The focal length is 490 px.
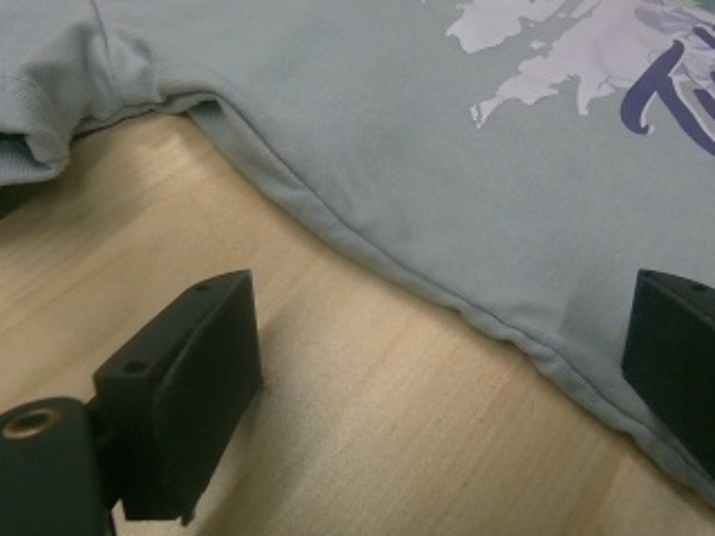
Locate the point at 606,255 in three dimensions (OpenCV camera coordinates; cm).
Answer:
(5.9, -0.3, 11.0)

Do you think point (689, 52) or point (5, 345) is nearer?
point (5, 345)

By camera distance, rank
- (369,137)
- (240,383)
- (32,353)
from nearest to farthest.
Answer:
(240,383) < (32,353) < (369,137)

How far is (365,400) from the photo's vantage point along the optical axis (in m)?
0.101

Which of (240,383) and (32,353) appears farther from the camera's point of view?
(32,353)

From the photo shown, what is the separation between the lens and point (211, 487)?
0.311 feet

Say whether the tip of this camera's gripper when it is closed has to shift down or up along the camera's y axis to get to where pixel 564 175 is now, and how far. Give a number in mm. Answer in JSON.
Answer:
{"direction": "up", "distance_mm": 32}

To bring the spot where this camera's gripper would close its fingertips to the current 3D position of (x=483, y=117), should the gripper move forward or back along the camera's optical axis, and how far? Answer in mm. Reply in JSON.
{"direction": "forward", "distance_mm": 20}

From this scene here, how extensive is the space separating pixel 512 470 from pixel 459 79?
10.6cm

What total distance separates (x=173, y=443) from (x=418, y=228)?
73 mm

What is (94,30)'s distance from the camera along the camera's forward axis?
0.480ft

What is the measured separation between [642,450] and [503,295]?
0.135 feet

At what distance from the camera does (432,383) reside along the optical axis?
0.102m

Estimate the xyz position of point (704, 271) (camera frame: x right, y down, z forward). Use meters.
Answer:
(0.081, 0.001, 0.107)

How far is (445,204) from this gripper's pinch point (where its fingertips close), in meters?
0.025

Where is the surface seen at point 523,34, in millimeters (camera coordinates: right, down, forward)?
(53, -74, 149)

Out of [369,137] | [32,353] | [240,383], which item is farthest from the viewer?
[369,137]

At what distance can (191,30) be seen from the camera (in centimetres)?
16.2

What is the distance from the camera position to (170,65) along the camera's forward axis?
0.467 feet

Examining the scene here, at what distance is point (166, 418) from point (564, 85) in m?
0.133

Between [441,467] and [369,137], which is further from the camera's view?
[369,137]

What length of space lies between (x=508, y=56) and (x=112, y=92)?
0.115 meters

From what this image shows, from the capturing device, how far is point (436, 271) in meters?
0.112

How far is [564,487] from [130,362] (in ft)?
0.261

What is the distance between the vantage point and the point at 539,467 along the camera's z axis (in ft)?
0.303

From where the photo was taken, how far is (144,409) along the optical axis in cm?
6.3

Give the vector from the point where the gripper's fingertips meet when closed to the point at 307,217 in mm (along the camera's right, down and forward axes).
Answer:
(-30, -20, 10)
